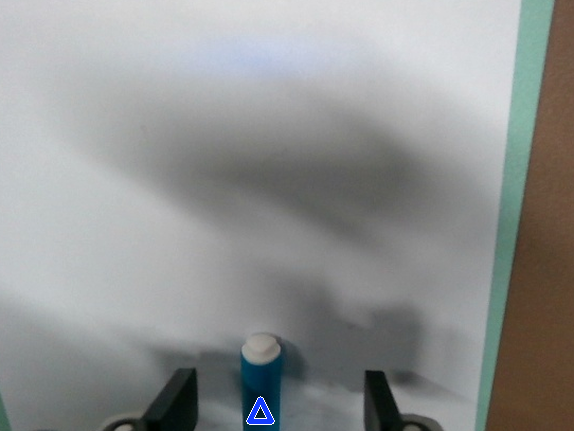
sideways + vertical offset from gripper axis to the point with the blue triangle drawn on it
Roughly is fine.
0.01 m to the left / 0.01 m down
